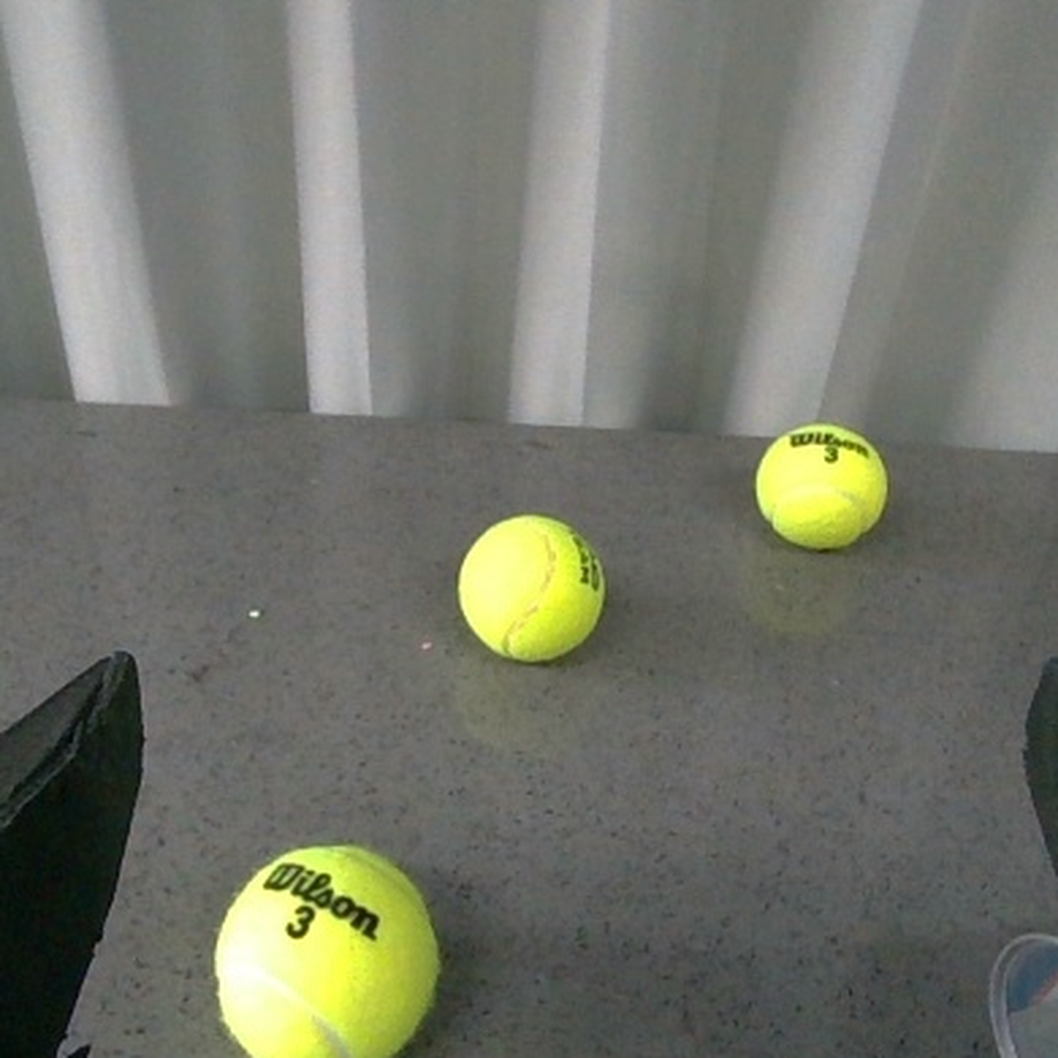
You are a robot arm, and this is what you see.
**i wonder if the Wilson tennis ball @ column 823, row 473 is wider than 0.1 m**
no

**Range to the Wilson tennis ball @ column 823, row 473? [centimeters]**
57.4

